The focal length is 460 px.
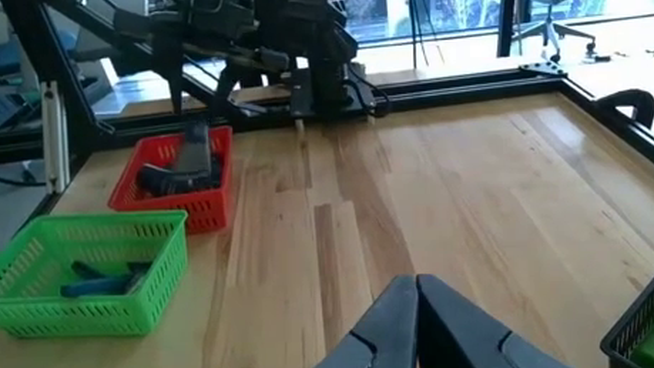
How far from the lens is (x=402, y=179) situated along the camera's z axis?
550 millimetres

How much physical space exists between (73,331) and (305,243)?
0.211m

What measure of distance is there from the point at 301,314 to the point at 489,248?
18.8 cm

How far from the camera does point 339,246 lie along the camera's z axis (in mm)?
462

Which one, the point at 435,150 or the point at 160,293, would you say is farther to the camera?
the point at 435,150

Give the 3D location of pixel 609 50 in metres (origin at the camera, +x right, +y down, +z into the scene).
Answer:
(2.079, -0.987, 3.223)

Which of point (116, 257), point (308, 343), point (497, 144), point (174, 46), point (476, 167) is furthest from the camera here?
point (497, 144)

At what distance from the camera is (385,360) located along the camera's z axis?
2.48 inches

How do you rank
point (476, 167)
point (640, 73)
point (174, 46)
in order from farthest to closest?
point (640, 73), point (476, 167), point (174, 46)

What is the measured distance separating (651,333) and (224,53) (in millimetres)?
486

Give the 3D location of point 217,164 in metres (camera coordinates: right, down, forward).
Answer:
(-0.125, -0.022, 0.555)

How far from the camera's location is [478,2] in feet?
11.150

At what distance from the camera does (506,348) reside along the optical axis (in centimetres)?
6.5

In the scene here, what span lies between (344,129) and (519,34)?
3199mm

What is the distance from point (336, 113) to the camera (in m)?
0.695

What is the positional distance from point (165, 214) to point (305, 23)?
0.337m

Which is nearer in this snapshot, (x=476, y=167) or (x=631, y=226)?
(x=631, y=226)

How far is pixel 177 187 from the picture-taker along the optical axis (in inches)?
20.10

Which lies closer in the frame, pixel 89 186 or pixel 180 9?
pixel 180 9

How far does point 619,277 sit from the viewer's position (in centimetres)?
37.2

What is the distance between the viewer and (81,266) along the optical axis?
1.547ft

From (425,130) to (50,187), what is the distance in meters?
0.498

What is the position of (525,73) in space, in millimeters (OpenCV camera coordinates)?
(330, -184, 744)
